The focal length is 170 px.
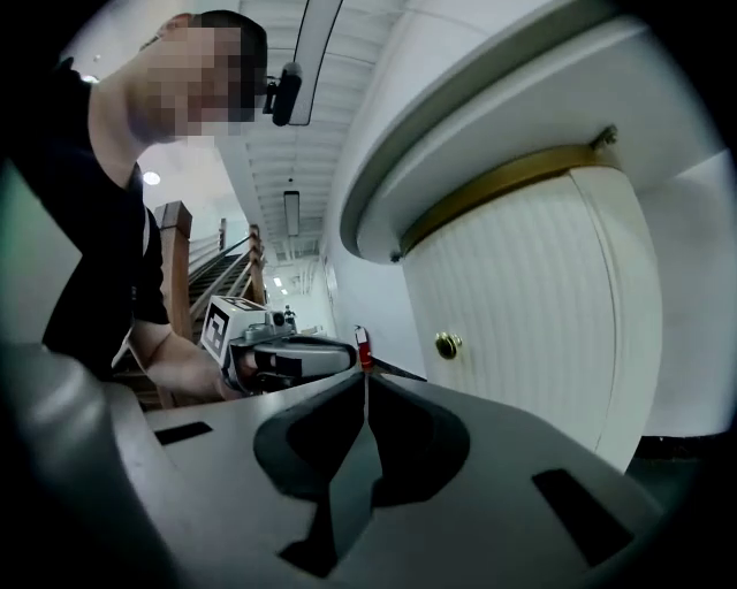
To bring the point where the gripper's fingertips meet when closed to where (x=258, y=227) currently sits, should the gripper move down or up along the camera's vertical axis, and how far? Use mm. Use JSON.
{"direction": "up", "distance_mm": 1156}

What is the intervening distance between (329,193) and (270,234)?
1.68 meters

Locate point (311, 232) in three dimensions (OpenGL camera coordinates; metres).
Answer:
(-1.251, 1.270, -3.703)

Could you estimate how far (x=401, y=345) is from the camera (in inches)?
51.89

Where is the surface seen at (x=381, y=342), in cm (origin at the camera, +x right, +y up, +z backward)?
(14.3, -52.1, -165.7)

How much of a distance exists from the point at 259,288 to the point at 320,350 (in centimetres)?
281.5

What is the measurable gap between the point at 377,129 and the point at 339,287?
2292 mm

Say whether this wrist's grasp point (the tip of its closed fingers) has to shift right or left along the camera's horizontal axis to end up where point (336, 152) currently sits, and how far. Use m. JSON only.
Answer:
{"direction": "left", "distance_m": 0.377}

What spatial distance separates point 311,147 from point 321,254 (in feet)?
8.67

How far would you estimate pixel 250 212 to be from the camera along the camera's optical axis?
7.428 feet

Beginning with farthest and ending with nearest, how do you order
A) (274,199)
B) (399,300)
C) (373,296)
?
1. (274,199)
2. (373,296)
3. (399,300)

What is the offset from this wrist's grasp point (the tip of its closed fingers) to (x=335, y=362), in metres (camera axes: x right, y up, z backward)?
(-0.024, -0.020, -0.056)

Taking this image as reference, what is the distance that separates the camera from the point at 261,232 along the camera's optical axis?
2969 millimetres

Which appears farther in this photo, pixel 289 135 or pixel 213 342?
pixel 289 135

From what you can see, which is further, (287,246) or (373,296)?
(287,246)

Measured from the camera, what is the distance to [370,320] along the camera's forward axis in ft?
6.05

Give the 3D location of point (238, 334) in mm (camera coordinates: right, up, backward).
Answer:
(-157, -55, -182)

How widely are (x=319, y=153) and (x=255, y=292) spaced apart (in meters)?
2.16

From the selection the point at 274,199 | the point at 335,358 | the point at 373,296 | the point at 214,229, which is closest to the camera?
the point at 335,358

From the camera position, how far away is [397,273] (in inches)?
47.18

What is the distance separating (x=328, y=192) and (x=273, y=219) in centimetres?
119.0

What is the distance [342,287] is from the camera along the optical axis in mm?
2705

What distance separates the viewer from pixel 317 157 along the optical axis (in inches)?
72.79

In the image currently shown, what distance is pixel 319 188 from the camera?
2446 millimetres

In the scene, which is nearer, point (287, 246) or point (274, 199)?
point (274, 199)

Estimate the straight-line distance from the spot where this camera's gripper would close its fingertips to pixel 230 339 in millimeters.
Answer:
167

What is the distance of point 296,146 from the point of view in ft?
5.29
